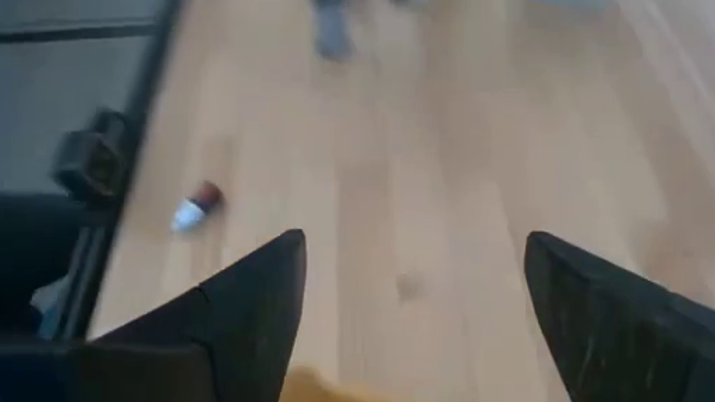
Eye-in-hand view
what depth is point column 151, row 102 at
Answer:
466 millimeters
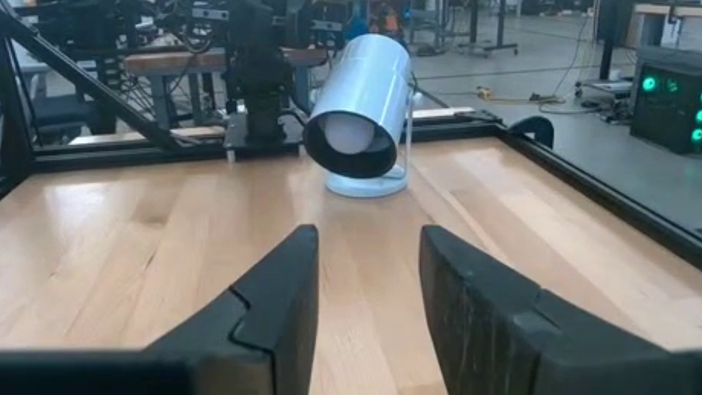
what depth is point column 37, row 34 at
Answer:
641 millimeters
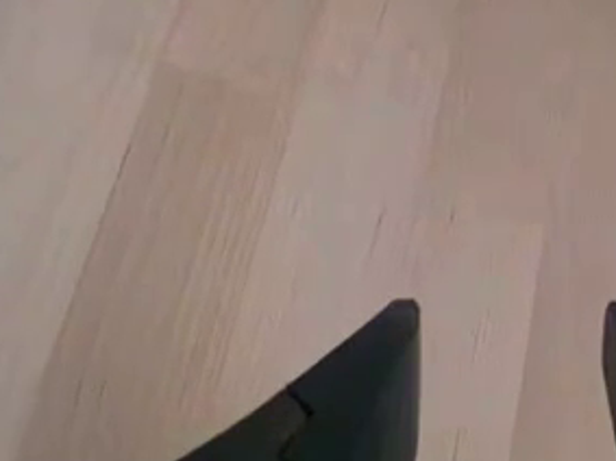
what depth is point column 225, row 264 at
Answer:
222 millimeters
